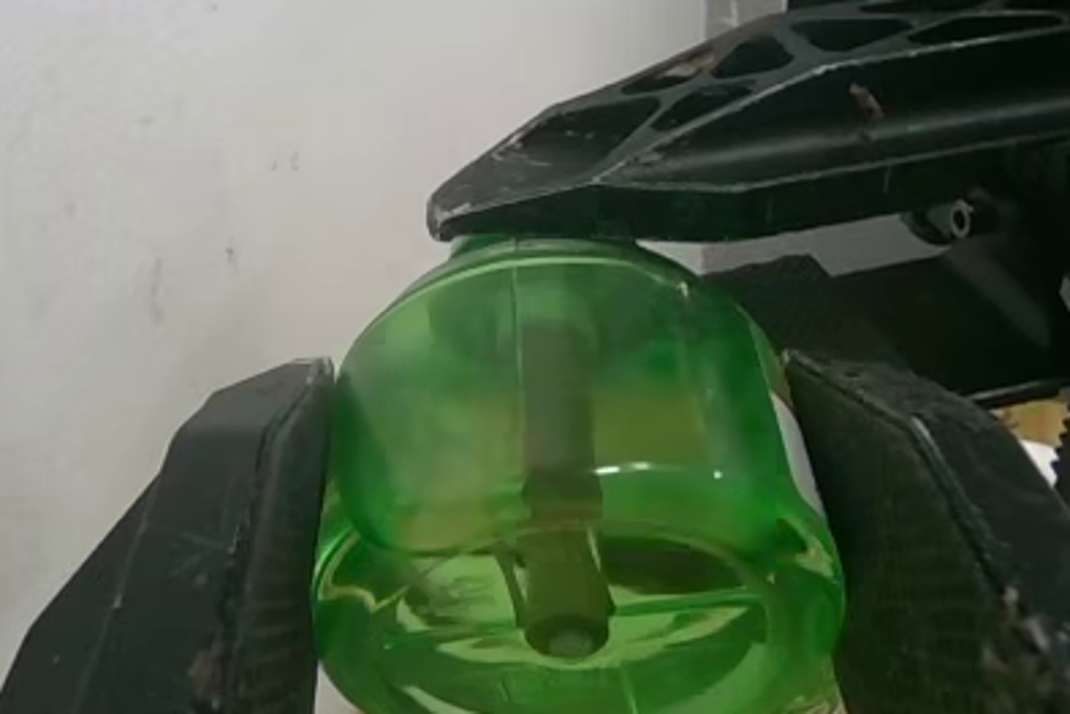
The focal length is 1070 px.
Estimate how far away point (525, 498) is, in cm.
7.8
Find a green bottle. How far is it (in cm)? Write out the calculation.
Location: (577, 566)
Edge pixels: (330, 491), (818, 512)
Span in pixels = √((818 - 330)² + (512 - 491)²) = 488 px
Physical span ≈ 3.8 cm
Distance = focal length · physical span / span in pixels = 1070 · 3.8 / 488 = 8.3 cm
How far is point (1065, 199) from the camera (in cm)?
11.7
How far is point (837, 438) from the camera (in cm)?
8.5
